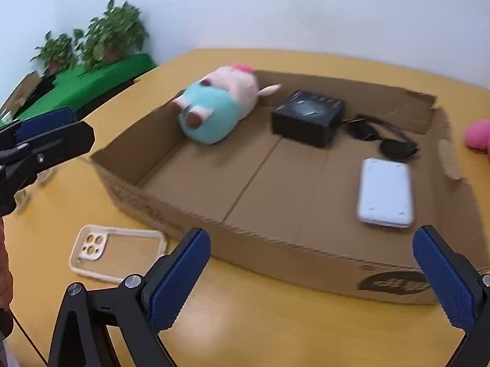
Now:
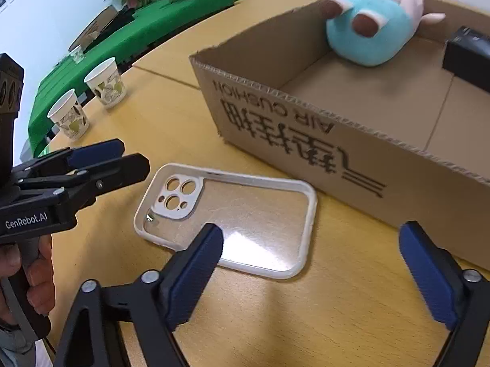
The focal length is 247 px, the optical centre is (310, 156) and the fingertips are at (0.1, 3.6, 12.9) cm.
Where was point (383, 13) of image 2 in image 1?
[209, 106]
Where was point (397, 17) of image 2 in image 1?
[223, 105]
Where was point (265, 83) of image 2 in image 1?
[129, 178]
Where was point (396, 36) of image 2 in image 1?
[224, 119]
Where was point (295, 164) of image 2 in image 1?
[153, 221]
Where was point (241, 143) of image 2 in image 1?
[125, 210]
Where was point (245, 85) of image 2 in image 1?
[117, 180]
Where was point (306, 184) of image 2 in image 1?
[160, 232]
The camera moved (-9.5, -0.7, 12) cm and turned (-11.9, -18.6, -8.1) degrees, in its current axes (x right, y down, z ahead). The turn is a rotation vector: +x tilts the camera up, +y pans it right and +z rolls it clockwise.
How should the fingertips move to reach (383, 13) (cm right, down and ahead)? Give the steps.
Same point in image 1: (209, 106)
Lens distortion: too large to triangulate
Depth by eye ≈ 21.7 cm
Right of the camera ≈ 7.6 cm
Down from the camera ≈ -14.8 cm
From the fingertips = (right, down, depth) - fingertips = (7.6, -14.8, 21.7) - (0.1, 3.6, 12.9) = (7.5, -18.4, 8.8) cm
Between the fingers? no
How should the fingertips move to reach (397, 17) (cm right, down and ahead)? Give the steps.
Same point in image 1: (223, 105)
Lens distortion: too large to triangulate
Depth by eye ≈ 22.4 cm
Right of the camera ≈ 9.4 cm
Down from the camera ≈ -15.1 cm
From the fingertips = (right, down, depth) - fingertips = (9.4, -15.1, 22.4) - (0.1, 3.6, 12.9) = (9.3, -18.7, 9.5) cm
Between the fingers? no
